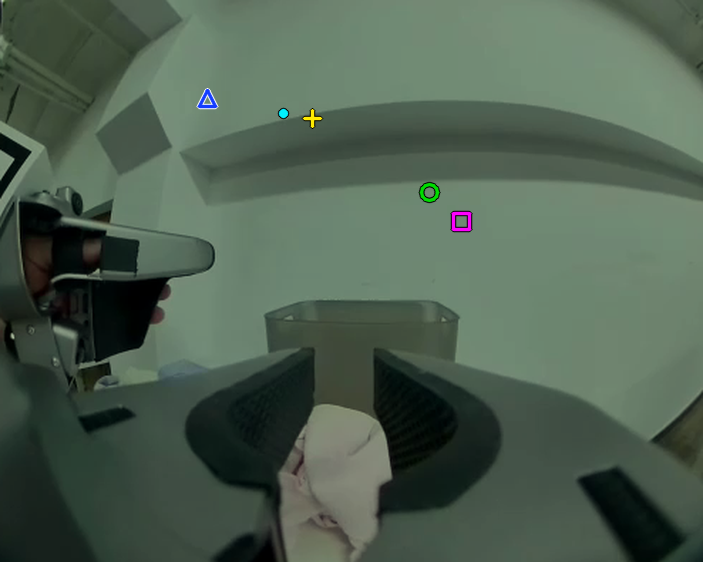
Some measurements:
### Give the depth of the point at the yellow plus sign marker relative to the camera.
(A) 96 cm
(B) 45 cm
(B) 45 cm

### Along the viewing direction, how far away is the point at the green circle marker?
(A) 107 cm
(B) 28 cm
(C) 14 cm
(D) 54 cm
(D) 54 cm

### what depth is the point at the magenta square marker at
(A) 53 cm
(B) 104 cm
(A) 53 cm

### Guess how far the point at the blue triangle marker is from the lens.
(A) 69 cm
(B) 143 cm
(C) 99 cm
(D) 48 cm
(D) 48 cm

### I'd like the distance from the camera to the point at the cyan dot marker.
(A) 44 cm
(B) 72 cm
(A) 44 cm

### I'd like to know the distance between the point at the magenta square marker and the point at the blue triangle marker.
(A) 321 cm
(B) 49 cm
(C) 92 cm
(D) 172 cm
(C) 92 cm

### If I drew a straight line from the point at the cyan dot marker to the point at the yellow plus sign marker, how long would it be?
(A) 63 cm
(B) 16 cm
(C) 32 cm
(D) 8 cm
(D) 8 cm

